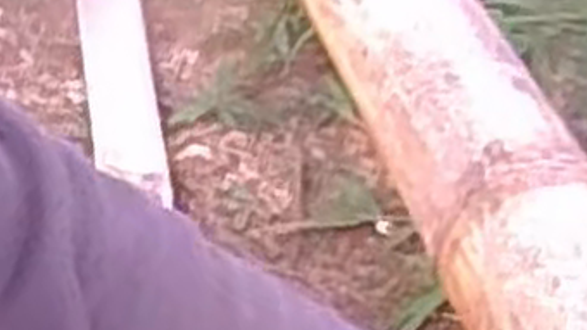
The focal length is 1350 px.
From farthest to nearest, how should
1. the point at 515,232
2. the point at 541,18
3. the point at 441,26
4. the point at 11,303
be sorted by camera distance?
1. the point at 541,18
2. the point at 441,26
3. the point at 515,232
4. the point at 11,303

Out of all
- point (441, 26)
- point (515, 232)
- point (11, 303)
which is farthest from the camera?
point (441, 26)

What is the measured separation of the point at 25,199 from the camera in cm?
27.8

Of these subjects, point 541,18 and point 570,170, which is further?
point 541,18

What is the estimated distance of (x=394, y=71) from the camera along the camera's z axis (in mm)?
681

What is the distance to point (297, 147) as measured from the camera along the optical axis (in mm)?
834

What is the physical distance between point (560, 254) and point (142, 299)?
0.30 metres

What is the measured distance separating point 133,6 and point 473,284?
46.4 centimetres

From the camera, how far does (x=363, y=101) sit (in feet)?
2.30

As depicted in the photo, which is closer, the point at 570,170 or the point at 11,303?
the point at 11,303

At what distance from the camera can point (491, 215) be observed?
581 millimetres

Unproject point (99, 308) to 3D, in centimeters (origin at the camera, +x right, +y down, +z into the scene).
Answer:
(-4.0, 2.9, 28.4)

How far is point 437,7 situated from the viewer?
0.71 m

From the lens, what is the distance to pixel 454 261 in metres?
0.59

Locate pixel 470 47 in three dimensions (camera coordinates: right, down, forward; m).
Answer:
(0.090, -0.059, 0.680)

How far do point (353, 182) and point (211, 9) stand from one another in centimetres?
20.3

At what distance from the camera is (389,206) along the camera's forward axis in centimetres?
79.6

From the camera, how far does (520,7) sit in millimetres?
923

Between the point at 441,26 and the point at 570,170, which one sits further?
the point at 441,26

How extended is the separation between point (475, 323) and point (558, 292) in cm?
4.1

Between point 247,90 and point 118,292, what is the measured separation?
59.7cm

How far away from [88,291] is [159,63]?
24.85 inches

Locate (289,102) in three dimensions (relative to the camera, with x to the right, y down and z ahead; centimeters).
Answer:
(-0.3, -4.0, 86.8)
